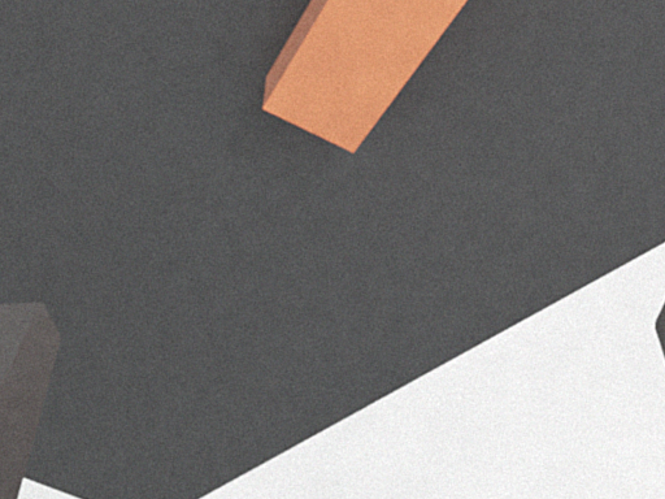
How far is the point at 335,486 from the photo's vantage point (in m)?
0.423

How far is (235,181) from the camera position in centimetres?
25.9

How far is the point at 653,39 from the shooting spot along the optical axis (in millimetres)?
221

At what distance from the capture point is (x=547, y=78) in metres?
0.230

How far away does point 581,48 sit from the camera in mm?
223

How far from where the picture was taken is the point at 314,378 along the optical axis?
34.6 cm

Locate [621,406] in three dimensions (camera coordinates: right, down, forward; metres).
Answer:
(0.152, 0.083, 0.366)

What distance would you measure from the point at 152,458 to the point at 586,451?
0.247 metres

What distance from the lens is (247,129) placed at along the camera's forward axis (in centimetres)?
24.3

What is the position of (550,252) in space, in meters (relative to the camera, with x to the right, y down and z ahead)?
(0.090, 0.001, 0.286)

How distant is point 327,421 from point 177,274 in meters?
0.129

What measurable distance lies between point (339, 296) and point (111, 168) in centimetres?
11.0

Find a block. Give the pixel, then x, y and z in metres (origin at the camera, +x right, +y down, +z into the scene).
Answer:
[374,25], at (0.012, -0.064, 0.196)

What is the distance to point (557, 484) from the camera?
0.423m
